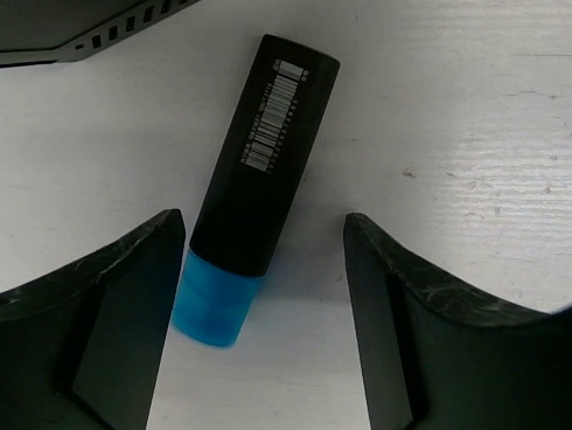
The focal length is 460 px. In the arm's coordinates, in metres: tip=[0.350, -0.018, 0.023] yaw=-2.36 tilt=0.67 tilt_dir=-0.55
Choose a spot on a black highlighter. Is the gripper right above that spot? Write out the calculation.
Black highlighter: at (264, 161)
Where the gripper would land: (261, 223)
Offset right in the image ≈ 0.003 m
Offset up in the image ≈ 0.023 m
Image right, in the arm's axes = (cos(yaw), sin(yaw)) = (cos(-2.36), sin(-2.36)) = (-0.710, -0.704)
Image up, in the arm's axes = (-sin(yaw), cos(yaw)) = (0.704, -0.710)
Move = offset right * image right + offset up * image up = 0.003 * (-0.710, -0.704) + 0.023 * (0.704, -0.710) = (0.014, -0.018) m
Goal = tip + move = (0.350, -0.018) + (0.014, -0.018) = (0.364, -0.036) m
Distance to move = sqrt(0.014^2 + (-0.018)^2) = 0.023 m
Lined up (within 0.02 m)? 0.023 >= 0.02, so no
